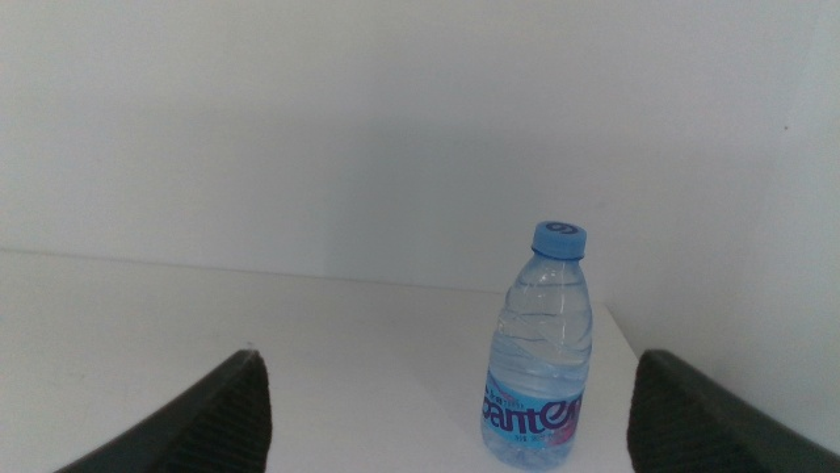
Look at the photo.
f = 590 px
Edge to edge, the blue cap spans 1.2 inches.
